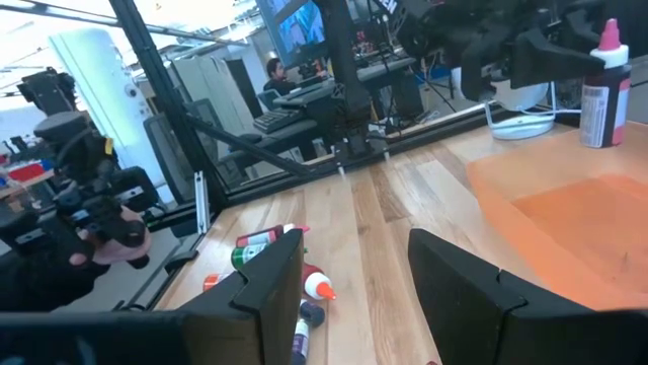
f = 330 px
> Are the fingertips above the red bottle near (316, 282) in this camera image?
yes
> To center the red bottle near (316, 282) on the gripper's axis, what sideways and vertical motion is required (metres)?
left: 0.021; down: 0.173
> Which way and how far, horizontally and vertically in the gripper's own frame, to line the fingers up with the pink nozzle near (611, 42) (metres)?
right: 0.252; up: 0.073
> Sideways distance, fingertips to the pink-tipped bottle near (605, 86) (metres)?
right: 0.254
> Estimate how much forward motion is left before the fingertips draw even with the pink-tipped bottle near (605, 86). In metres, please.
0.227
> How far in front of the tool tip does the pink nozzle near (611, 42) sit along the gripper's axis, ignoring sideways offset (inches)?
9.2
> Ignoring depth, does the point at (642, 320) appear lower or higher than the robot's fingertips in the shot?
lower
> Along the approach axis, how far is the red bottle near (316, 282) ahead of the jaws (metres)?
0.208
